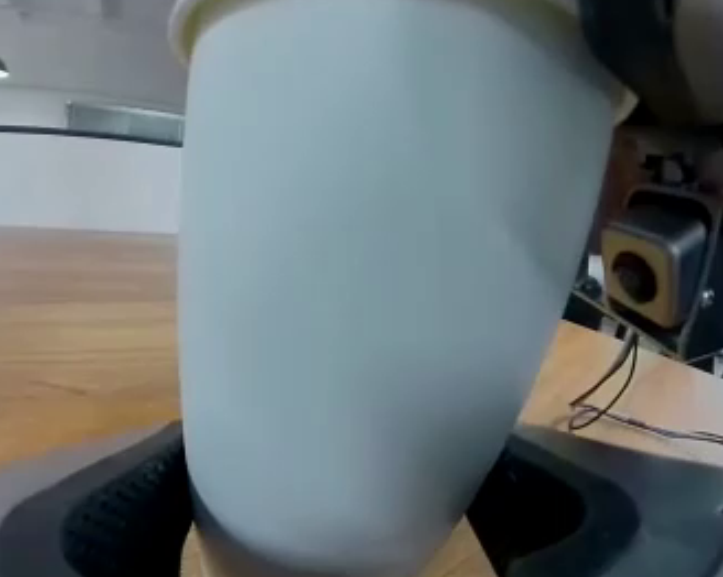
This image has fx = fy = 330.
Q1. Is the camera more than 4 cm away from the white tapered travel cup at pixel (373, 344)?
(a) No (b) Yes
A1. b

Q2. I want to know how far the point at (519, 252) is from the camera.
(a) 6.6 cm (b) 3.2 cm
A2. a

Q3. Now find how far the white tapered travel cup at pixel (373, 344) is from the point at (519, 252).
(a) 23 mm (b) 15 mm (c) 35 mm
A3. c

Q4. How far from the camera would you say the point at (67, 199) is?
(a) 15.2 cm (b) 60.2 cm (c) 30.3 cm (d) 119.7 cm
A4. b

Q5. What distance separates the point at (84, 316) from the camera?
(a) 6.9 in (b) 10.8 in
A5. b

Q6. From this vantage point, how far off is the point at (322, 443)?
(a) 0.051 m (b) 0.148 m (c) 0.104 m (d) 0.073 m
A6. d

